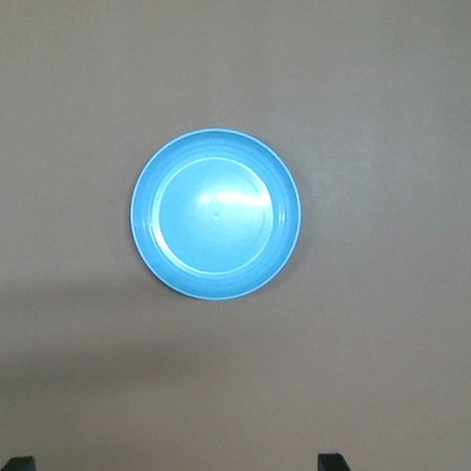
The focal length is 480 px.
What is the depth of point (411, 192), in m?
0.57
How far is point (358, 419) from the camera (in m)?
0.61
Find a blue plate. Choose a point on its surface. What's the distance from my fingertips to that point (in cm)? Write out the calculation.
Where the fingertips would meet: at (178, 461), depth ≈ 16.4 cm
Blue plate: at (216, 202), depth ≈ 57.1 cm
Ahead = object depth - fingertip depth = 57.1 - 16.4 = 40.7 cm
Right of the fingertips ≈ 1.9 cm
Down from the fingertips ≈ -16.1 cm
Total distance = sqrt(ahead^2 + right^2 + down^2) = sqrt(40.7^2 + 1.9^2 + (-16.1)^2) = 43.8 cm
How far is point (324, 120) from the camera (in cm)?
56.2
